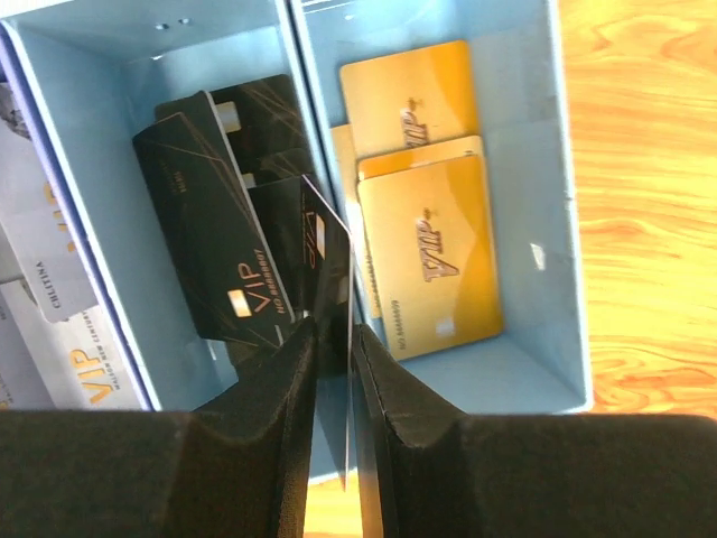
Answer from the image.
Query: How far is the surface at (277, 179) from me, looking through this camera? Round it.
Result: About 19cm.
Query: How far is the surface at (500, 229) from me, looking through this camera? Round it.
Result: About 21cm.
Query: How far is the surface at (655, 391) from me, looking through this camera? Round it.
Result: About 26cm.
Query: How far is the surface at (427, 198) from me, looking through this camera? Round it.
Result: About 21cm.
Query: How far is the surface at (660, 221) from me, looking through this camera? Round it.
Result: About 24cm.
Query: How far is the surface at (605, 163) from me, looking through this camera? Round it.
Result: About 23cm.
